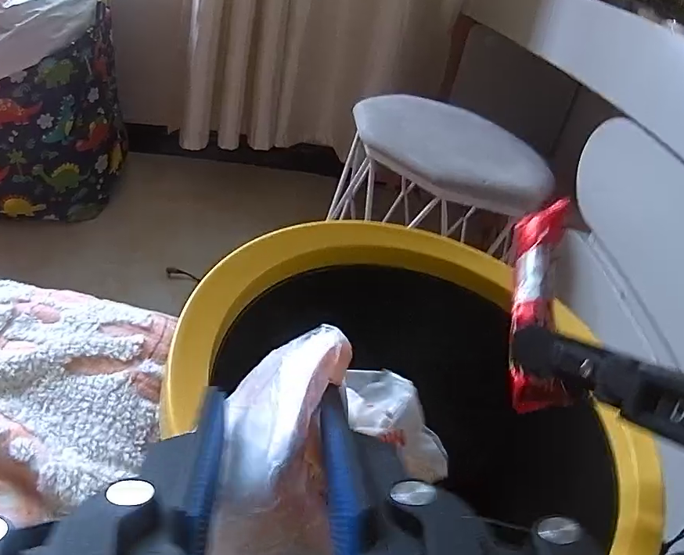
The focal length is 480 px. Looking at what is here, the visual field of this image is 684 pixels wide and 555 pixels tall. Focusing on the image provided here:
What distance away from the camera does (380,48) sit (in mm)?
1118

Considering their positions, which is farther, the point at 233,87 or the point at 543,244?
the point at 233,87

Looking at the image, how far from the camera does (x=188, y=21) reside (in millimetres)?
1026

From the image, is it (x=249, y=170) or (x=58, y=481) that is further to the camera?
(x=249, y=170)

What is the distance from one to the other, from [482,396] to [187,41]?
3.650 ft

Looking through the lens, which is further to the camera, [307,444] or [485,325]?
[485,325]

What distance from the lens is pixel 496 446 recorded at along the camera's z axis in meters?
0.333

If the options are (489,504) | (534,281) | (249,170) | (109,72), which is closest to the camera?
(534,281)

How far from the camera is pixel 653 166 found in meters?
0.523

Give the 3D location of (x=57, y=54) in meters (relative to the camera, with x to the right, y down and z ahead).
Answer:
(-0.556, -0.464, 0.775)

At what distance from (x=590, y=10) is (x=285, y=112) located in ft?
2.678

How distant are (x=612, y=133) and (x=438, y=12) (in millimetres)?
681

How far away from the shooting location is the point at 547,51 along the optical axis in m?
0.769

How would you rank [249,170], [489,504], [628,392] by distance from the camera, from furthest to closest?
[249,170]
[489,504]
[628,392]

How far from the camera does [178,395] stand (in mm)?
169

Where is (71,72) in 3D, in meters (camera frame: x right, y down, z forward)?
(-0.551, -0.442, 0.830)

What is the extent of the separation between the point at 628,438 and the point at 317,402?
0.234m

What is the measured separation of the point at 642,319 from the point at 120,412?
600 mm

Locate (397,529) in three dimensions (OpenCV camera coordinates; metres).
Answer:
(0.011, 0.043, 0.075)

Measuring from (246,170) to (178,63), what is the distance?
0.381m

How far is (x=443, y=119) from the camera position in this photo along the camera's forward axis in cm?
81.7

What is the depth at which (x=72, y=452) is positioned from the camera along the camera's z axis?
0.570ft

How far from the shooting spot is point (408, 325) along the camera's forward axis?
1.096 ft
